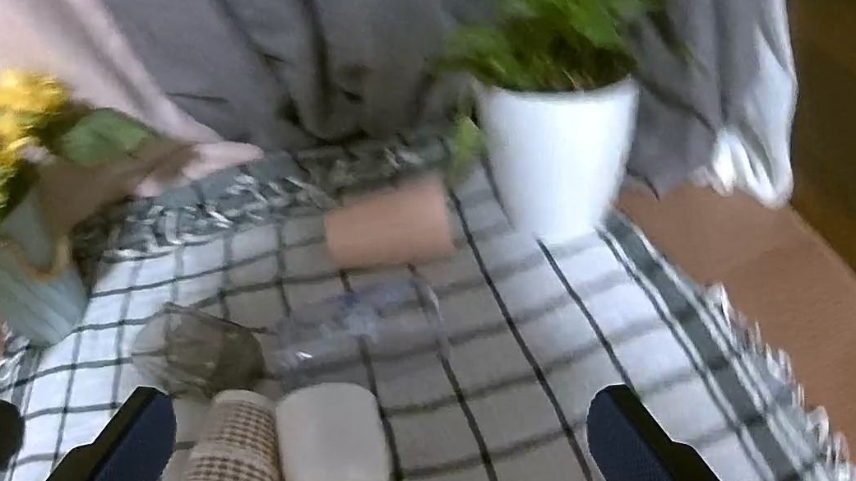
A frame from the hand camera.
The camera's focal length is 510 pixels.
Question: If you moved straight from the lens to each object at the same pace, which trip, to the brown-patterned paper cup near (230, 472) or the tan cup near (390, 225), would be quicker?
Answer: The brown-patterned paper cup

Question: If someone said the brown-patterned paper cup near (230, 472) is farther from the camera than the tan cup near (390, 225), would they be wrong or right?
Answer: Wrong

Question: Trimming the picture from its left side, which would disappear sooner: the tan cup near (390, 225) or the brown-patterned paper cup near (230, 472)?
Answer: The brown-patterned paper cup

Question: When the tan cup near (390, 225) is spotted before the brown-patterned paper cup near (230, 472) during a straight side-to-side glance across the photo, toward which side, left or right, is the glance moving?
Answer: Left

